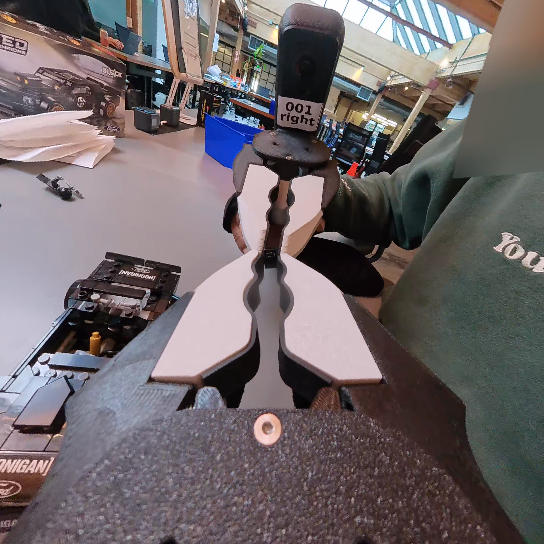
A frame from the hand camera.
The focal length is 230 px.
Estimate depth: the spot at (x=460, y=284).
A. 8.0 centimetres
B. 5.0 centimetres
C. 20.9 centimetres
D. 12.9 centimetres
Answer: C
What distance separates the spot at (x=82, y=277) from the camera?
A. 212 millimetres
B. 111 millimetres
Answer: A
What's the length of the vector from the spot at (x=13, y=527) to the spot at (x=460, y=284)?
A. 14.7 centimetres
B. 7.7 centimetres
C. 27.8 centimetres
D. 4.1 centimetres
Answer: C
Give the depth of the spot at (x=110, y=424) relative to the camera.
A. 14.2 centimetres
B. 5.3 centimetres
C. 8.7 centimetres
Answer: B
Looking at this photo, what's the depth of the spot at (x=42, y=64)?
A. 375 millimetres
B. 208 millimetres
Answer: A
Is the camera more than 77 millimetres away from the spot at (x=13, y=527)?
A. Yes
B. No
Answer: B
